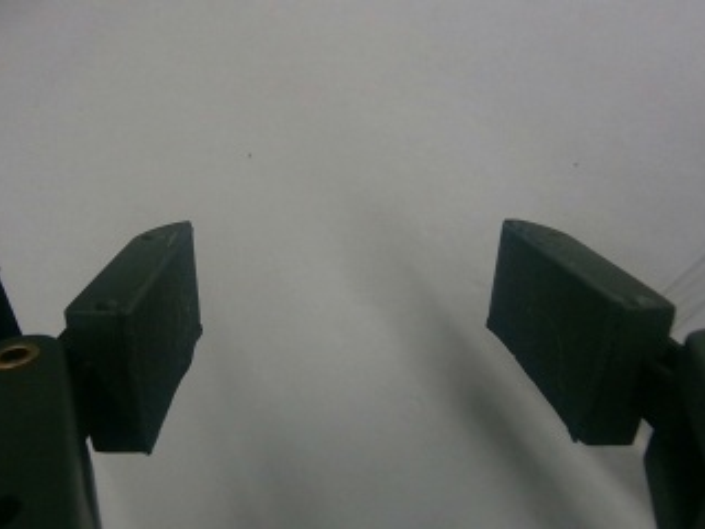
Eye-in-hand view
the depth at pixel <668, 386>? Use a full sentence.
Pixel <668, 386> sits 73 millimeters from the camera.
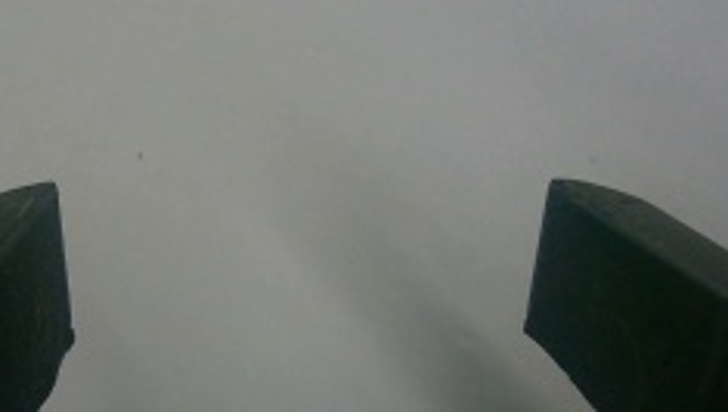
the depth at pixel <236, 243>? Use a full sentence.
Pixel <236, 243> sits 164 millimeters from the camera.
